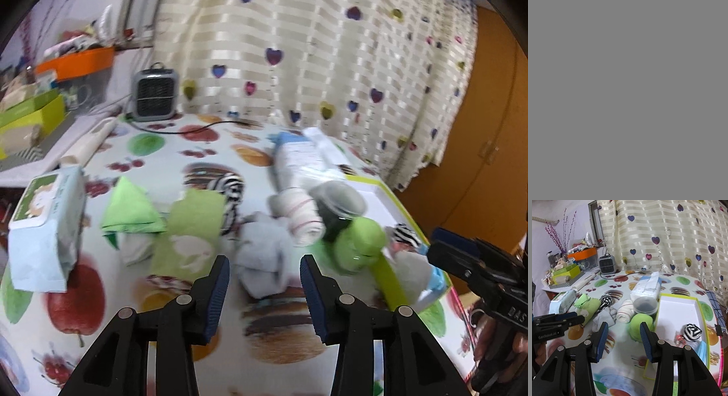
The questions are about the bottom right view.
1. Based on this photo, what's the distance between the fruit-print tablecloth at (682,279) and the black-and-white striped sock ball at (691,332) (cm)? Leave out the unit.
37.7
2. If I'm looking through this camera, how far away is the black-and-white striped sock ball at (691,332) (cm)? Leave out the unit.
17.3
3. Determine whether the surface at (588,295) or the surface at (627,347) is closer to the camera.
surface at (627,347)
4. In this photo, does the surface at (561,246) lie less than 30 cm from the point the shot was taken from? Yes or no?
no
